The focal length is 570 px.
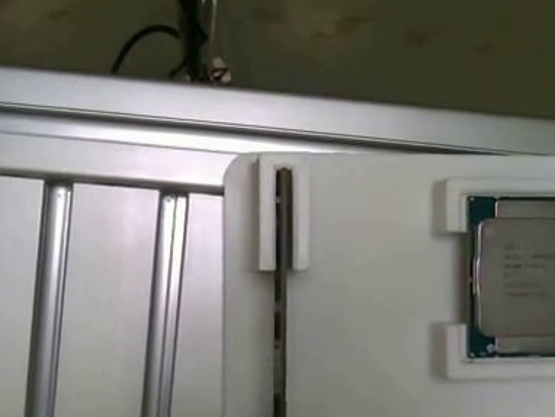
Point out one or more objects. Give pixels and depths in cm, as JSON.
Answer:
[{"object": "ram", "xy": [282, 347], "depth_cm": 18.1}, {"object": "white holder", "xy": [377, 406], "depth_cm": 18.7}, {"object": "square silver processor chip", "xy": [536, 276], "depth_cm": 18.6}]

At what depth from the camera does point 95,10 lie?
3.532ft

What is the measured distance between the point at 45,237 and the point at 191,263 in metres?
0.05

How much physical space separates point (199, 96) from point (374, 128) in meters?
0.06

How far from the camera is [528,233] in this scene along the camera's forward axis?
0.19m

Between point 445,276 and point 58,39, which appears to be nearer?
point 445,276

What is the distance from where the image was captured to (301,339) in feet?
0.62

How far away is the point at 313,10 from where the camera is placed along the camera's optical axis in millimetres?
1128

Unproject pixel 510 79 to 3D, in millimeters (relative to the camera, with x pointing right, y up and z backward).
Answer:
(445, 244, -1162)

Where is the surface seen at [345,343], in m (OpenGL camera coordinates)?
(0.022, -0.045, -0.189)

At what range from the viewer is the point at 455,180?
192 mm

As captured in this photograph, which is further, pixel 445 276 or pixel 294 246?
pixel 445 276

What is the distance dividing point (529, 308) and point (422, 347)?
0.04 metres

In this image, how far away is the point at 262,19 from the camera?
1.11m

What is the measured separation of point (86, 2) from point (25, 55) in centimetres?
15.2

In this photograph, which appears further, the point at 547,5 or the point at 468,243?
the point at 547,5

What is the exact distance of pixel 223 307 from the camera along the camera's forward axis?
0.633ft

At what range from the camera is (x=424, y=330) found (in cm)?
19.2
